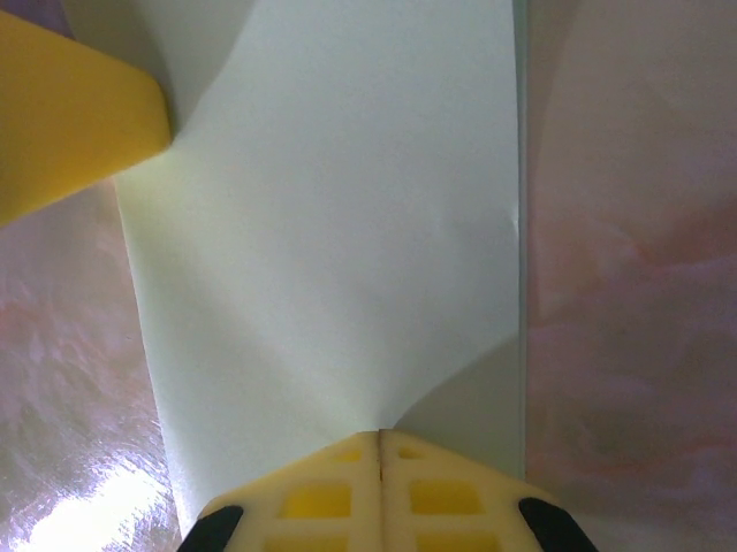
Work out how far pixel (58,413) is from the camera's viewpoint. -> Roughly 169 mm from the viewpoint.
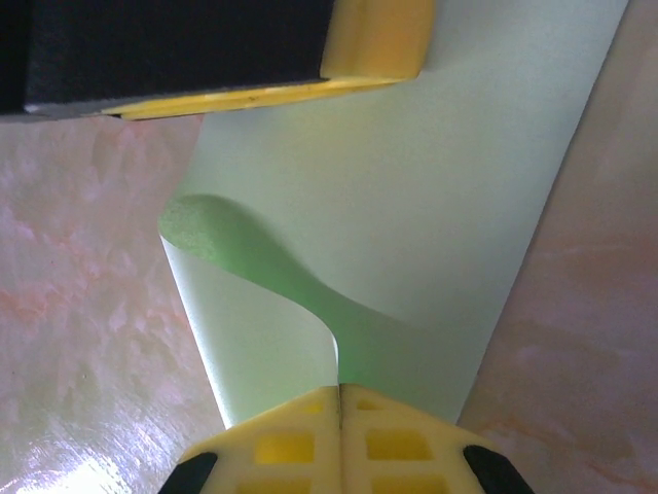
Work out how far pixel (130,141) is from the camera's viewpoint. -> Roughly 148 mm from the viewpoint.
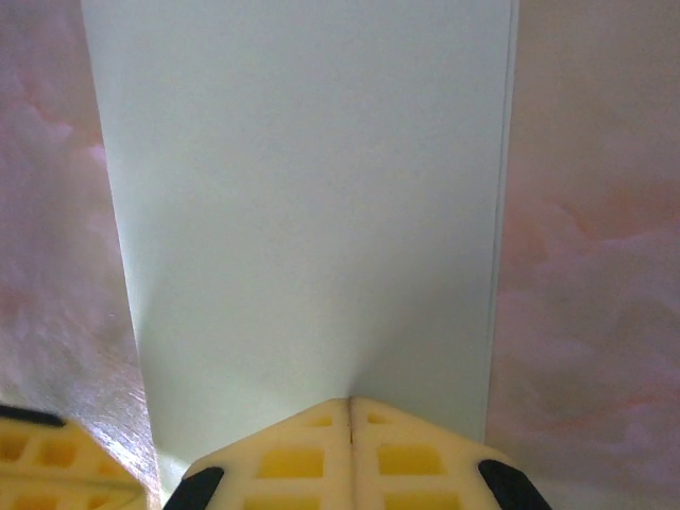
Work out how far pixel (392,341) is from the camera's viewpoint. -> Roughly 86 mm from the viewpoint.
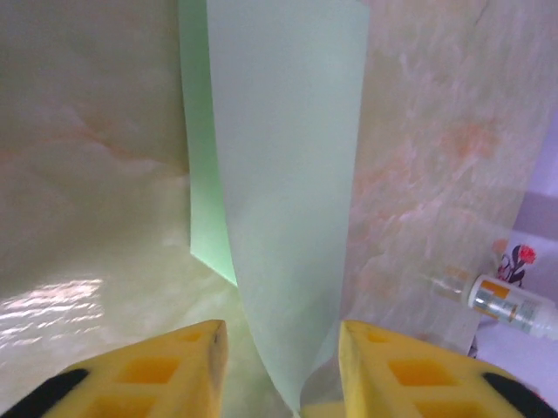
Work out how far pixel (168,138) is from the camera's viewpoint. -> Roughly 113 mm from the viewpoint.
